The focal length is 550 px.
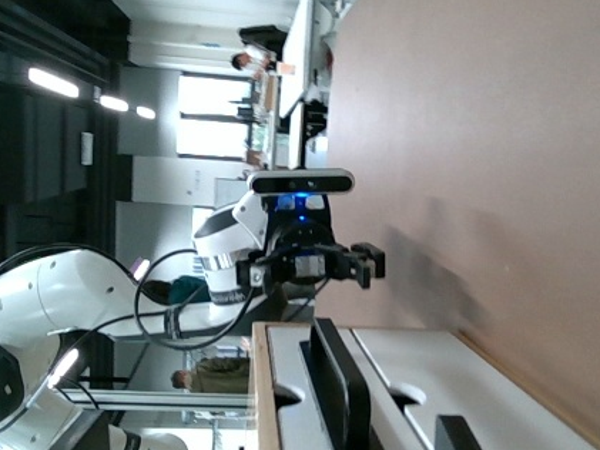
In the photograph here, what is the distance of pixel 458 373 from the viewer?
41.4 cm

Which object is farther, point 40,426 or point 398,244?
point 40,426

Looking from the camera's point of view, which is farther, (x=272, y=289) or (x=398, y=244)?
(x=398, y=244)

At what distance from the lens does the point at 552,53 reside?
0.413 meters

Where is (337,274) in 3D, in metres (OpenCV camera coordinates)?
(0.041, 0.054, 0.606)

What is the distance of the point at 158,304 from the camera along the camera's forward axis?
738mm

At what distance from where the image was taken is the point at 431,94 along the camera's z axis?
688mm

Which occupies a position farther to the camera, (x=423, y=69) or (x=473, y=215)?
(x=423, y=69)

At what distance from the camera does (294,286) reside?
65.2cm

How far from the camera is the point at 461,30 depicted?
603 millimetres

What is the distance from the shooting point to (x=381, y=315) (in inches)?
33.58

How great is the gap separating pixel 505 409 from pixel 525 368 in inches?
3.23

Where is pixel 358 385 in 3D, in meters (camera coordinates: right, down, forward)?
(0.031, 0.086, 0.294)

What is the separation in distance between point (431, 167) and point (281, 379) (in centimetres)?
37.4

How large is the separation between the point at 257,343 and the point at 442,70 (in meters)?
0.399

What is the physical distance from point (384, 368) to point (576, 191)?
189mm

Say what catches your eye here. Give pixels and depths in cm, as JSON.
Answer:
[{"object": "handle", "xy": [342, 393], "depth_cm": 30.0}]

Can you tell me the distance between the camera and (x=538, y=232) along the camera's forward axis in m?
0.417
